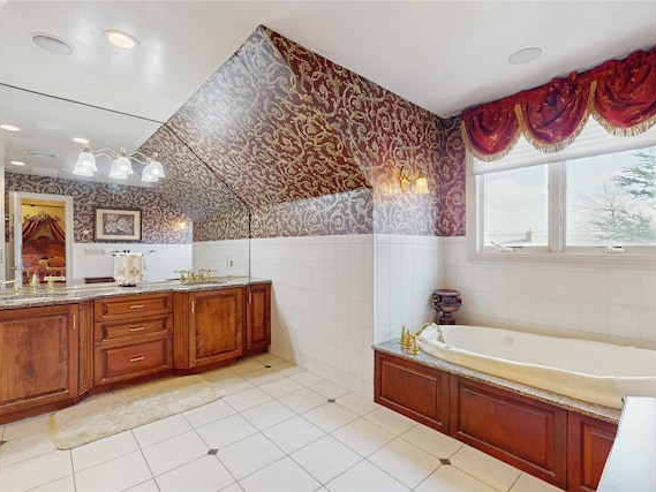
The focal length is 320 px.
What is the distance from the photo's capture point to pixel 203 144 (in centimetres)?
318

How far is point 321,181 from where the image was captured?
2894 millimetres

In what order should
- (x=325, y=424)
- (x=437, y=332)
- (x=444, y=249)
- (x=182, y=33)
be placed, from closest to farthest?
(x=182, y=33) → (x=325, y=424) → (x=437, y=332) → (x=444, y=249)

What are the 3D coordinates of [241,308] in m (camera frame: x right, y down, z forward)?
(-0.93, 0.67, 3.35)

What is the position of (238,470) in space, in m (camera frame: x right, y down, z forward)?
(-0.51, 1.26, 1.75)

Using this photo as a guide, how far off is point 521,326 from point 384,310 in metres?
1.17

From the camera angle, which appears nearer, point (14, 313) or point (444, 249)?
point (14, 313)

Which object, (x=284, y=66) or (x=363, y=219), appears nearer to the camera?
(x=284, y=66)

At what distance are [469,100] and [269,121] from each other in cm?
173

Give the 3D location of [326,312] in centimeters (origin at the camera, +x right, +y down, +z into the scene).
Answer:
(-2, 63, 298)

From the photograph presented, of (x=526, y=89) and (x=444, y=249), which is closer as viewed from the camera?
(x=526, y=89)

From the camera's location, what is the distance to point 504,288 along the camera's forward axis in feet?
9.30

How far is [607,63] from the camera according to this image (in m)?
2.15

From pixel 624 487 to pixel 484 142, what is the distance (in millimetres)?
2722

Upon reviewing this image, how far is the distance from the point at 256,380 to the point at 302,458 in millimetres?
1166

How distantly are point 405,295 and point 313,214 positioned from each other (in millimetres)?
1160

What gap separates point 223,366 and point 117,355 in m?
0.99

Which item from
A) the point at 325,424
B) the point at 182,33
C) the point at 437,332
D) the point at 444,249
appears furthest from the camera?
the point at 444,249

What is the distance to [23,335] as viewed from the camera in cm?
214

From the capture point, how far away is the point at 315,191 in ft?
10.0

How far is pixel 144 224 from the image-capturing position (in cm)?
310

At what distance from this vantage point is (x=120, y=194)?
117 inches

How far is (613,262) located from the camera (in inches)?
90.3
